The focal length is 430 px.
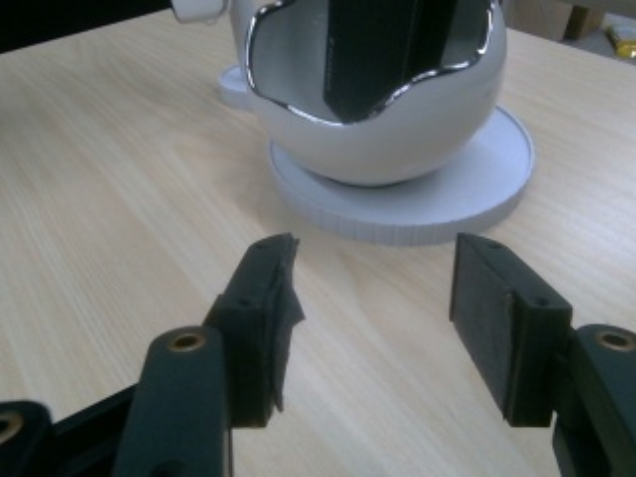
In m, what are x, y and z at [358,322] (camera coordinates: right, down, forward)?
(0.018, 0.038, 0.194)

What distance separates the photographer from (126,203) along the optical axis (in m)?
0.267

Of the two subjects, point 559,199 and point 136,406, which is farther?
point 559,199

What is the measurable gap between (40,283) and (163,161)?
0.109 metres

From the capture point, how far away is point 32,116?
35.0 centimetres

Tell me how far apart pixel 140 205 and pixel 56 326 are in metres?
0.086

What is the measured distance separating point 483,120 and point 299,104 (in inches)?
4.48

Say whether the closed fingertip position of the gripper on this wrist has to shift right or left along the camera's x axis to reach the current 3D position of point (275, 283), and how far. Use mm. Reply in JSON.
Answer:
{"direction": "left", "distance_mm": 21}

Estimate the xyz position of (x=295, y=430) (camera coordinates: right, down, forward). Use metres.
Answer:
(-0.009, 0.073, 0.163)

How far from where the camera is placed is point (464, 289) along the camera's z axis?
9.4 centimetres

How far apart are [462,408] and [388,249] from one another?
8.7cm

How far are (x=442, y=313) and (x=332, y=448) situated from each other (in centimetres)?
7.6

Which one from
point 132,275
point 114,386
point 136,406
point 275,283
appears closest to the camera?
point 136,406

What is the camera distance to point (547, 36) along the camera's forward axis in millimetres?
1736

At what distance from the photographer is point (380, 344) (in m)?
0.185

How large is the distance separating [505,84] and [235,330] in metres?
0.352

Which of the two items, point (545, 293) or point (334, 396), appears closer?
point (545, 293)

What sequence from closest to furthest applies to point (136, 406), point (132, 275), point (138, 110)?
point (136, 406)
point (132, 275)
point (138, 110)

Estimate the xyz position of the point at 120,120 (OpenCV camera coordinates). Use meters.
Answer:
(-0.153, -0.092, 0.340)

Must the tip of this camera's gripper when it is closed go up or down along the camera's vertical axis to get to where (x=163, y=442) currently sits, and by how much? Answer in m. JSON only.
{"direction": "down", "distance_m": 0.017}

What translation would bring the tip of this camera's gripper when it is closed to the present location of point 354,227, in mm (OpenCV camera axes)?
(7, -12, 114)

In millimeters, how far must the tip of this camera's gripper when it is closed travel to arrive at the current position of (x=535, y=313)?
49

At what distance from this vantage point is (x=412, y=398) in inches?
6.61

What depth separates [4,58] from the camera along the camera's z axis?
1.428 ft

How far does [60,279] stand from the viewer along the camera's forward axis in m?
0.227

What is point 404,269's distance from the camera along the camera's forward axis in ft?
0.702

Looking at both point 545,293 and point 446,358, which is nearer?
point 545,293
